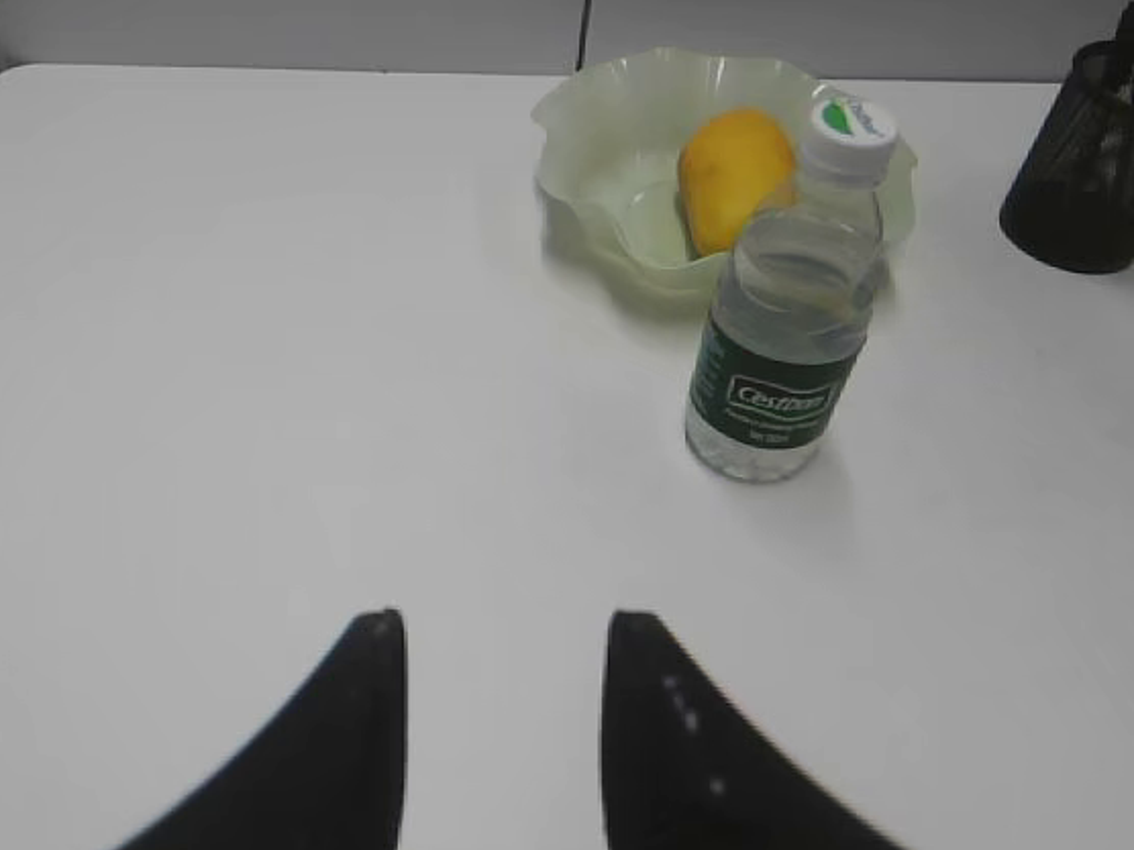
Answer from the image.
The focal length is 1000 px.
| length estimate for the bottle at <796, 290> | 16.8 centimeters. |
| range to the bottle at <796, 290> | 37.9 centimeters. |
| estimated width of the bottle at <796, 290> | 5.6 centimeters. |
